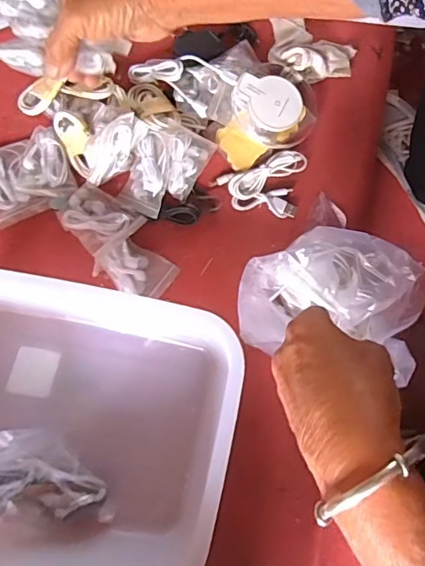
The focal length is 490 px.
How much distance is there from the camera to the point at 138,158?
52.7cm

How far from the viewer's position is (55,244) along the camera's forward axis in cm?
55.4

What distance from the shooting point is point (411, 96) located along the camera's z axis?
72.9 centimetres

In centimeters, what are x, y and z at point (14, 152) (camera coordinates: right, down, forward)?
(-21.3, -15.1, 56.0)

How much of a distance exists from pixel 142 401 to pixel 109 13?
0.352 meters

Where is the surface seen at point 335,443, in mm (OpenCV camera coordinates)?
(58, 68, 241)

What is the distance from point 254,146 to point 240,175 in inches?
1.51

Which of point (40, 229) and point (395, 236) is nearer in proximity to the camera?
point (40, 229)

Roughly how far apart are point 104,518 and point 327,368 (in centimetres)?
32.2

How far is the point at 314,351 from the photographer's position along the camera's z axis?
277 millimetres

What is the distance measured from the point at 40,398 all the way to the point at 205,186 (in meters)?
0.250

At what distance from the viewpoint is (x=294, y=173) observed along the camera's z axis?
524 mm

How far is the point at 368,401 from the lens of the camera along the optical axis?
0.247 meters

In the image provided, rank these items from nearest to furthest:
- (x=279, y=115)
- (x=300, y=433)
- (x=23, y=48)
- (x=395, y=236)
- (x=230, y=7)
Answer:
(x=300, y=433) → (x=230, y=7) → (x=23, y=48) → (x=279, y=115) → (x=395, y=236)

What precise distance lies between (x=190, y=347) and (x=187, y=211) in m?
0.134

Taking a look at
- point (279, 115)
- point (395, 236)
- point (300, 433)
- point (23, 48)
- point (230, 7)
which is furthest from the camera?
point (395, 236)

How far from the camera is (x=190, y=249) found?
0.534 meters

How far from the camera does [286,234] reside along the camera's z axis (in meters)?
0.520

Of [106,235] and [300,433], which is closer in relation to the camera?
[300,433]

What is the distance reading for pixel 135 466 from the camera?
51.7cm

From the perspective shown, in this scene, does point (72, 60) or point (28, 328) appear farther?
point (28, 328)

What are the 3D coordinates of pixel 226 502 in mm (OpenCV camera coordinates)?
(21, 196, 542)

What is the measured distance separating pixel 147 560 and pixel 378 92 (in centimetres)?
52.1
